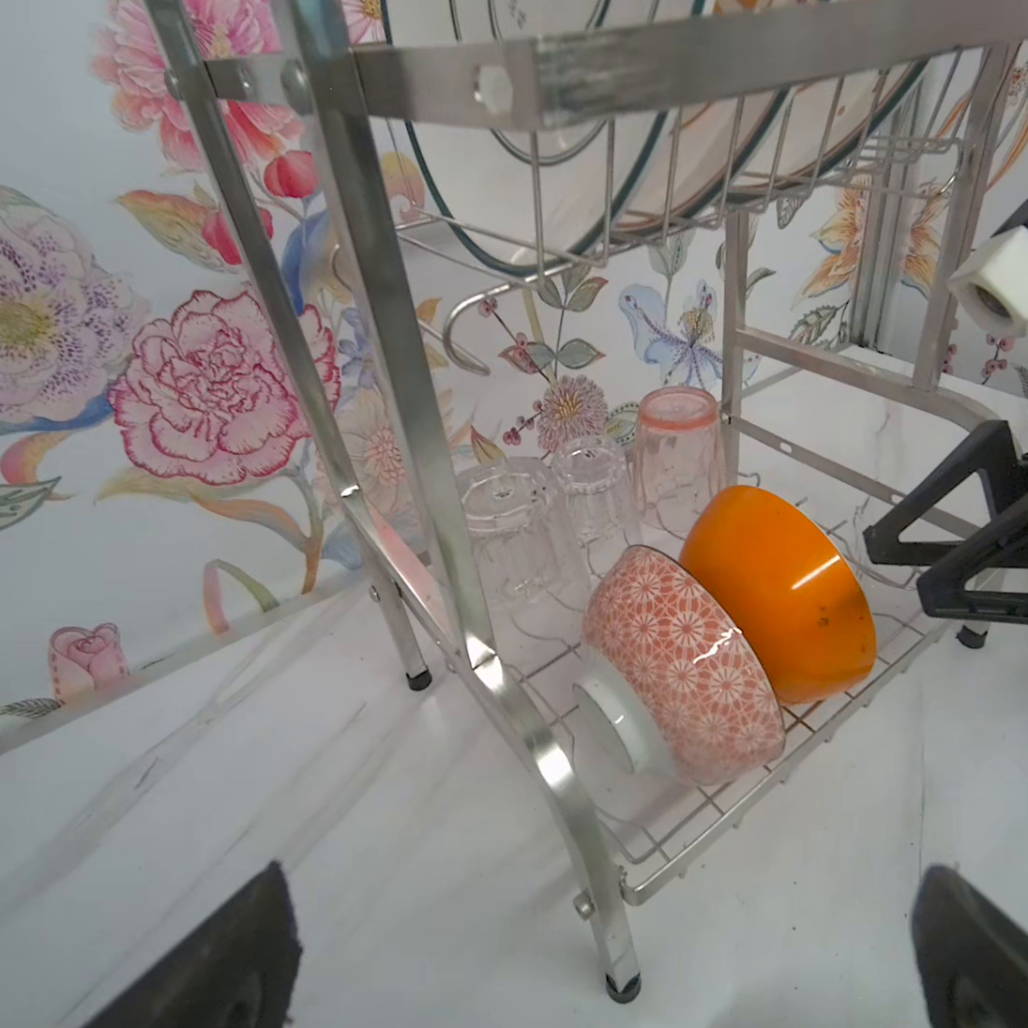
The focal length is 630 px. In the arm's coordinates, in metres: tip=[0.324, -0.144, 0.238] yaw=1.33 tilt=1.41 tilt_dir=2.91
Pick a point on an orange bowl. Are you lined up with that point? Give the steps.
Orange bowl: at (781, 585)
Spot straight below the gripper: below the picture
Error right in the picture ~ 0.076 m
Error up in the picture ~ 0.175 m
Picture right, in the arm's axes = (cos(yaw), sin(yaw)) = (cos(1.33), sin(1.33)) = (0.238, 0.971)
Picture up, in the arm's axes = (-sin(yaw), cos(yaw)) = (-0.971, 0.238)
Move = error right * picture right + error up * picture up = 0.076 * (0.238, 0.971) + 0.175 * (-0.971, 0.238) = (-0.152, 0.115) m
New position = tip + move = (0.324, -0.144) + (-0.152, 0.115) = (0.172, -0.029) m
Length of the move = sqrt((-0.152)**2 + 0.115**2) = 0.191 m
Lined up (within 0.02 m)? 0.191 >= 0.02, so no
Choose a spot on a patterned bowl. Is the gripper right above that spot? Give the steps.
Patterned bowl: at (673, 672)
Spot straight below the gripper: below the picture
Error right in the picture ~ 0.023 m
Error up in the picture ~ 0.135 m
Picture right, in the arm's axes = (cos(yaw), sin(yaw)) = (cos(1.33), sin(1.33)) = (0.238, 0.971)
Picture up, in the arm's axes = (-sin(yaw), cos(yaw)) = (-0.971, 0.238)
Move = error right * picture right + error up * picture up = 0.023 * (0.238, 0.971) + 0.135 * (-0.971, 0.238) = (-0.126, 0.054) m
New position = tip + move = (0.324, -0.144) + (-0.126, 0.054) = (0.198, -0.090) m
Length of the move = sqrt((-0.126)**2 + 0.054**2) = 0.137 m
Lined up (within 0.02 m)? 0.137 >= 0.02, so no
